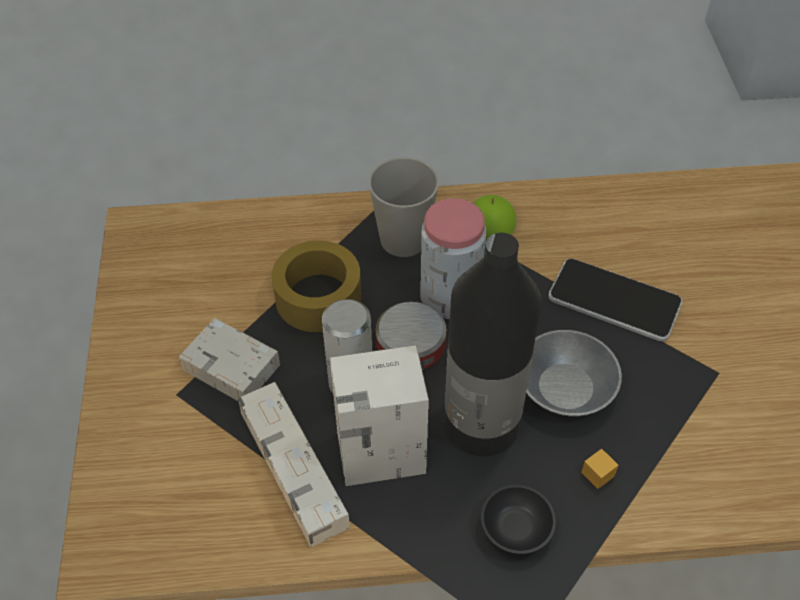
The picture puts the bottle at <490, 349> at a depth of 37.6in.
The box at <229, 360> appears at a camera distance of 45.9in.
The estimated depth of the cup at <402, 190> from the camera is 51.1in.
